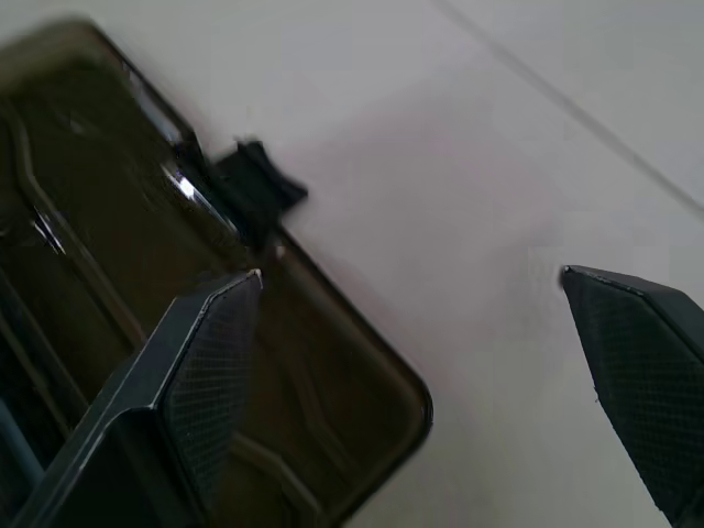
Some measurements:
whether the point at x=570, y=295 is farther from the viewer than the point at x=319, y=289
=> no
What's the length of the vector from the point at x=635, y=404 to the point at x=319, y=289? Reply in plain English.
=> Close to 9.8 cm.
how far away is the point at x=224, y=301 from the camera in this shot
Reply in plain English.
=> 8.1 cm.
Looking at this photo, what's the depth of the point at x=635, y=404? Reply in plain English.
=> 7.4 cm.
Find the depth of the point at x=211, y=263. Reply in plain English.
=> Estimated at 15.7 cm.
